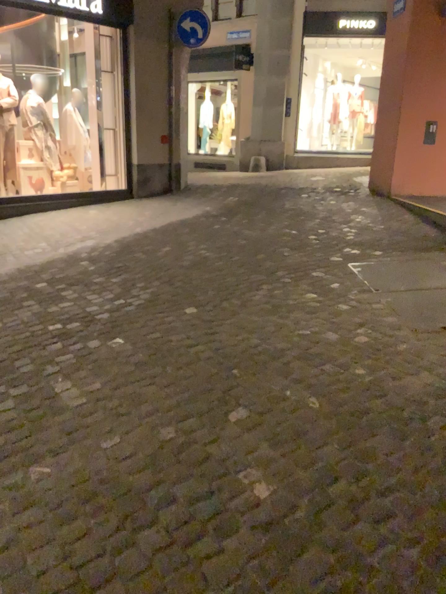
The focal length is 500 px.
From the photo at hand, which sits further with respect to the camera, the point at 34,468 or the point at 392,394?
the point at 392,394

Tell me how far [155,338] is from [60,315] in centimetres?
88

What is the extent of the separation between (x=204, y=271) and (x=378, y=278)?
1.44 m

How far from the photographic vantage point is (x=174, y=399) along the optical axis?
2367 mm

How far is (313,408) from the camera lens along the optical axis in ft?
7.33

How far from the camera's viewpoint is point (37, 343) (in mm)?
3076

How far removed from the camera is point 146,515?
5.51 ft

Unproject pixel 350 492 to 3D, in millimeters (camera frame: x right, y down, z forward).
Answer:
(450, 705, 1732)

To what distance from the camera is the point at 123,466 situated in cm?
192

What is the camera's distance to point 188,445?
2.02 meters

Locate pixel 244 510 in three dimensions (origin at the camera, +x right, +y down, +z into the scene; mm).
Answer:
(73, 742, 1669)

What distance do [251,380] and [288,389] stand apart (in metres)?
0.20

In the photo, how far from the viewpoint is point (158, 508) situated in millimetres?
1705

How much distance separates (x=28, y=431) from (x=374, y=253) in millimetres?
3360

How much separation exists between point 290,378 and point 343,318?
0.86 metres

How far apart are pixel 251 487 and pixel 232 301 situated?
6.23 ft

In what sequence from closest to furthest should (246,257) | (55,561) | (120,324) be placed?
(55,561) → (120,324) → (246,257)

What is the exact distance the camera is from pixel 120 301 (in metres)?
3.69

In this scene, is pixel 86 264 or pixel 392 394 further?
pixel 86 264

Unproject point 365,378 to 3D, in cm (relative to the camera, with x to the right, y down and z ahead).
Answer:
(71, 44, 247)

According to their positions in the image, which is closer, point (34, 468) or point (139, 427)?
point (34, 468)

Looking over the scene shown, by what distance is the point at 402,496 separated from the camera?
1710 mm

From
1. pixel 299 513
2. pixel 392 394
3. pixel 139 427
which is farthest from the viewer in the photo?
pixel 392 394
